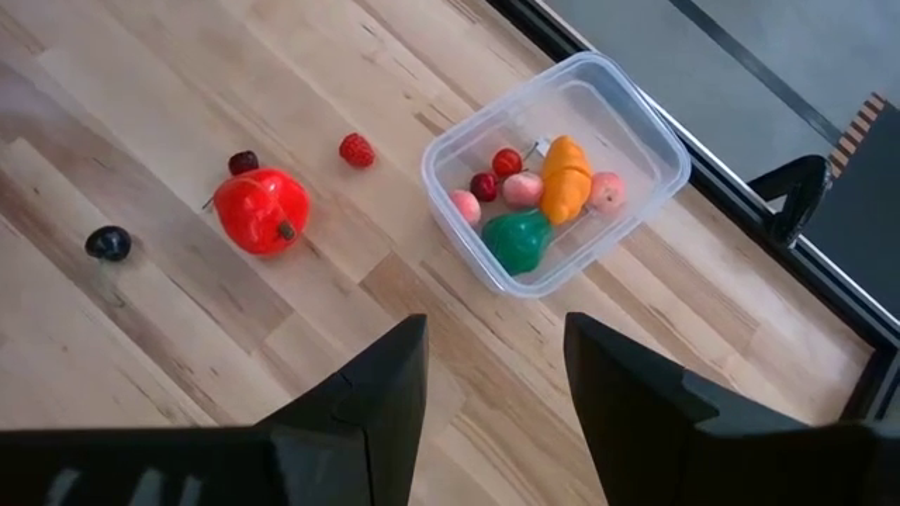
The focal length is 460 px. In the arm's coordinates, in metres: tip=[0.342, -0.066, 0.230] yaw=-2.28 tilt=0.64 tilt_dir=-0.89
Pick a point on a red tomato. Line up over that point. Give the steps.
Red tomato: pixel (260, 201)
Spot straight below the gripper: (429, 362)
Gap right in the image ≈ -0.117 m
Gap up in the image ≈ 0.099 m
Image right, in the arm's axes = (cos(yaw), sin(yaw)) = (cos(-2.28), sin(-2.28)) = (-0.651, -0.759)
Image up, in the arm's axes = (-sin(yaw), cos(yaw)) = (0.759, -0.651)
Move = gap right × image right + gap up × image up = -0.117 × (-0.651, -0.759) + 0.099 × (0.759, -0.651) = (0.151, 0.024) m
Goal = tip + move = (0.342, -0.066) + (0.151, 0.024) = (0.493, -0.042) m
Length of the move = √(0.151² + 0.024²) = 0.153 m
Lined up to begin with (within 0.02 m)? 0.153 ≥ 0.02, so no
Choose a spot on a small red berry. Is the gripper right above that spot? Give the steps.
Small red berry: pixel (357, 152)
Spot straight below the gripper: (429, 362)
Gap right in the image ≈ -0.060 m
Gap up in the image ≈ 0.156 m
Image right, in the arm's axes = (cos(yaw), sin(yaw)) = (cos(-2.28), sin(-2.28)) = (-0.651, -0.759)
Image up, in the arm's axes = (-sin(yaw), cos(yaw)) = (0.759, -0.651)
Move = gap right × image right + gap up × image up = -0.060 × (-0.651, -0.759) + 0.156 × (0.759, -0.651) = (0.157, -0.056) m
Goal = tip + move = (0.342, -0.066) + (0.157, -0.056) = (0.499, -0.122) m
Length of the move = √(0.157² + (-0.056)²) = 0.167 m
Lined up (within 0.02 m)? 0.167 ≥ 0.02, so no
